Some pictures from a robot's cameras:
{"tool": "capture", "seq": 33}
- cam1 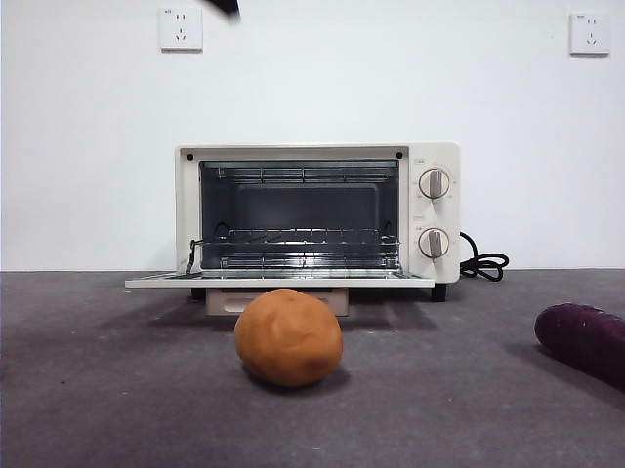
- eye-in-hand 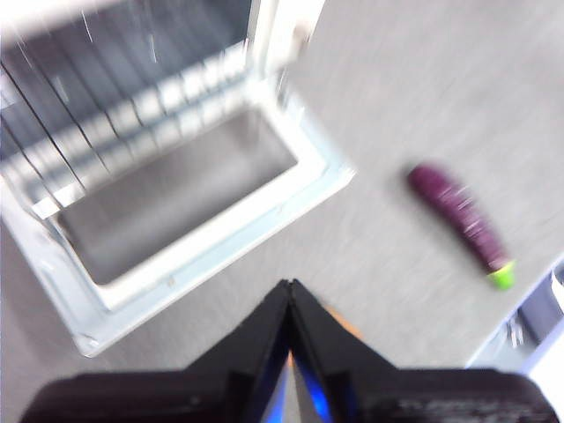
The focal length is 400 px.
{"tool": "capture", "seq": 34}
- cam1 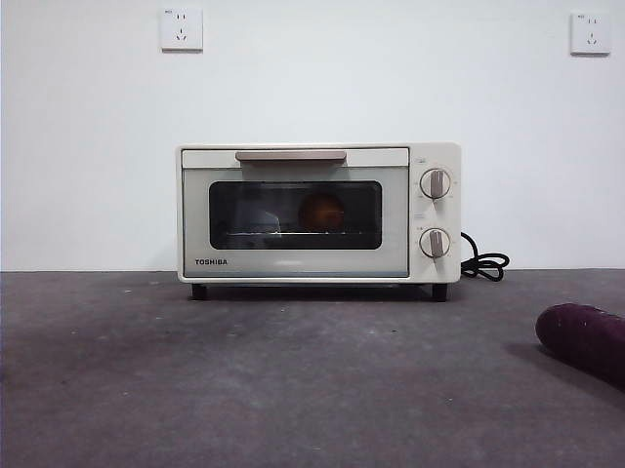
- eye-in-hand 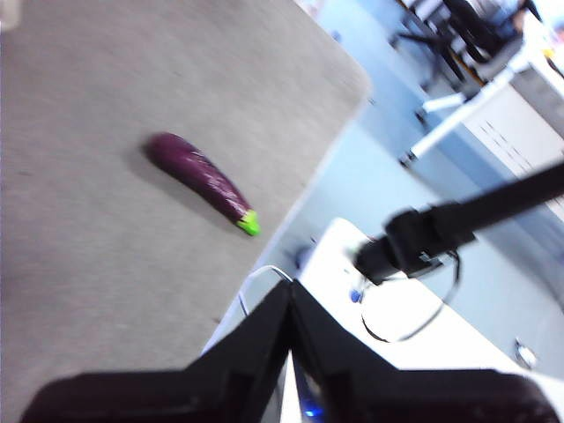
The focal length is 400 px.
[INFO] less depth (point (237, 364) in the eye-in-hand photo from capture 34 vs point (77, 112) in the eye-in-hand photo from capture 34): point (237, 364) in the eye-in-hand photo from capture 34
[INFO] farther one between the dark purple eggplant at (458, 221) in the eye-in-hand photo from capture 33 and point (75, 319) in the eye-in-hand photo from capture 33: the dark purple eggplant at (458, 221) in the eye-in-hand photo from capture 33
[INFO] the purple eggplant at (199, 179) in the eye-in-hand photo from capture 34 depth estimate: 48.5 cm
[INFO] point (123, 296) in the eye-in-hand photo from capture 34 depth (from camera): 40.7 cm
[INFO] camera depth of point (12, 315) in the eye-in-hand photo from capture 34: 35.2 cm
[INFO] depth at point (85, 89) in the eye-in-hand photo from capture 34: 48.0 cm
